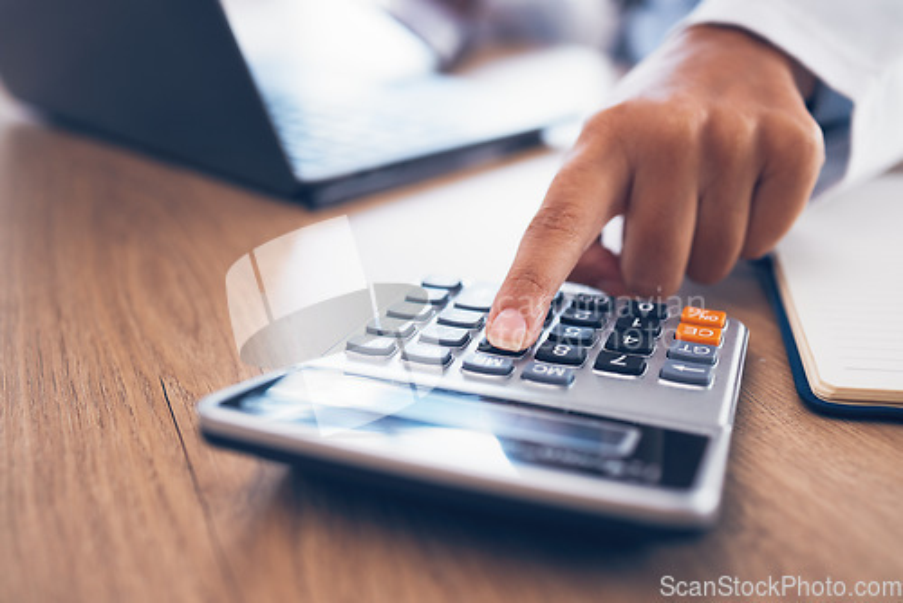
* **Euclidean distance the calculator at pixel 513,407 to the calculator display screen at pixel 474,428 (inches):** 0.6
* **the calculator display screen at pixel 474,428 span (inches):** 4.1
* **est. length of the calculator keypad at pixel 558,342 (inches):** 3.8
